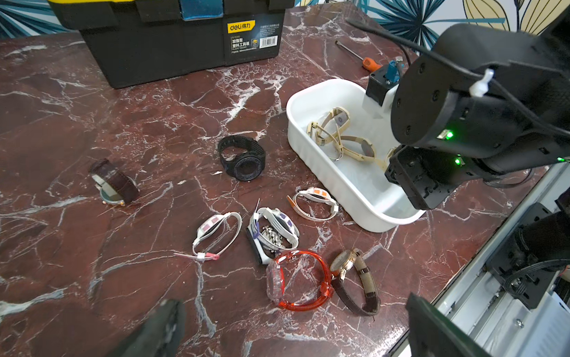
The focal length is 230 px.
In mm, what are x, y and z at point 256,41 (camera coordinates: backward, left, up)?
(-463, 56, 258)

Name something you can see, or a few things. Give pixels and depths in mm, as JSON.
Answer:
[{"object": "black watch", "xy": [243, 158], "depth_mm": 317}, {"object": "table", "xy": [54, 113], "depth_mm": 361}, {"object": "red watch", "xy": [300, 281], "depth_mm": 288}]

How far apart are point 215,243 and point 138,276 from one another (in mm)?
86

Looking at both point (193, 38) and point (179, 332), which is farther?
point (193, 38)

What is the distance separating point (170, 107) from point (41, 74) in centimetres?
21.0

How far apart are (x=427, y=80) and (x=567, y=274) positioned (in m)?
0.425

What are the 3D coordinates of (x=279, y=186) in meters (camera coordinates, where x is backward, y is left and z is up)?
(-0.353, 0.008, -0.011)

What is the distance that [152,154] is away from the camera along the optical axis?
1.145 feet

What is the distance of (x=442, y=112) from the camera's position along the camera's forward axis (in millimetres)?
128

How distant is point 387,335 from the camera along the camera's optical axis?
0.885 ft

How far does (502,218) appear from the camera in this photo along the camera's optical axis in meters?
0.382

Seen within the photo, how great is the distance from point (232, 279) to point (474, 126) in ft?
0.879

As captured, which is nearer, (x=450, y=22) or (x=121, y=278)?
(x=121, y=278)

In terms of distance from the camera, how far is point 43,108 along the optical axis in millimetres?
363

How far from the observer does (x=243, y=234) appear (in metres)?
0.308

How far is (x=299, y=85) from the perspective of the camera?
485mm

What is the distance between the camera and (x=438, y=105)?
0.426ft

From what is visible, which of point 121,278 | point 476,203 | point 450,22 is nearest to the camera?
point 121,278
